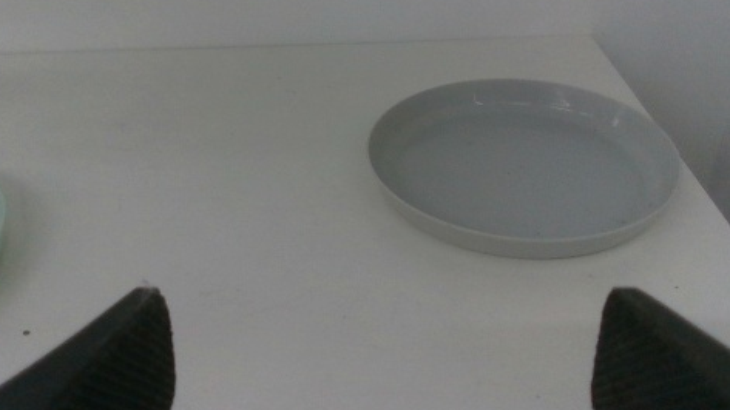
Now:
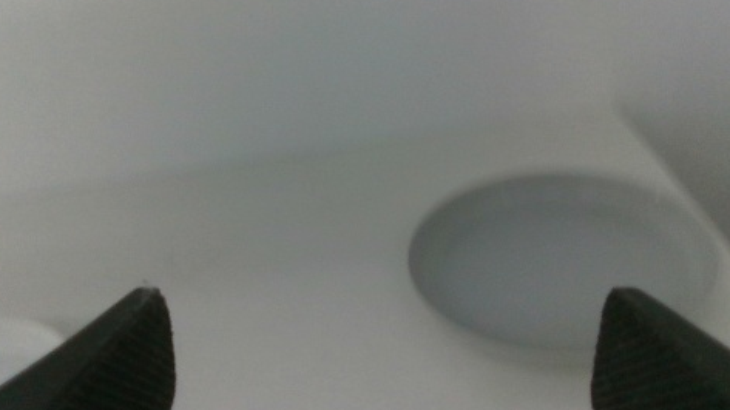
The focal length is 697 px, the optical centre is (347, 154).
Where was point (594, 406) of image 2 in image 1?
on the gripper
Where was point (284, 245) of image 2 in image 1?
[244, 126]
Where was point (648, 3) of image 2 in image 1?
out of view
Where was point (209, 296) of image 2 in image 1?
[160, 161]
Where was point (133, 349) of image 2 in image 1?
on the gripper
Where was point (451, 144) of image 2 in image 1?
[425, 58]
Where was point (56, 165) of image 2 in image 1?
[14, 35]
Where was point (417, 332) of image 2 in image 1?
[370, 209]
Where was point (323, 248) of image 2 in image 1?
[284, 133]
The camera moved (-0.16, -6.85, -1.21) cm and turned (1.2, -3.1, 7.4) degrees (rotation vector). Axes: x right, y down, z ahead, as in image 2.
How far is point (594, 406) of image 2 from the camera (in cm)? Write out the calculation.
Same point in image 1: it moves with the camera, so can't triangulate
Estimated depth ≈ 12.0 cm
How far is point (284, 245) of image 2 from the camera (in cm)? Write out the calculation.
Same point in image 1: (244, 126)
Lens distortion: small
Corrected for the turn = (244, 126) rotated by (-1.2, 3.1, -7.4) degrees = (280, 152)
Disparity in y = 152 − 245 = -93 px
Pixels from centre = 152 − 154 = -2 px
Depth = (focal length × move down − pixels from centre × move ahead) ÷ disparity = (697 × (-6.85) − (-2) × (-1.21)) ÷ (-93) = (-4774.45 − 2.42) ÷ (-93) = -4776.87 ÷ (-93) = 51.4 cm
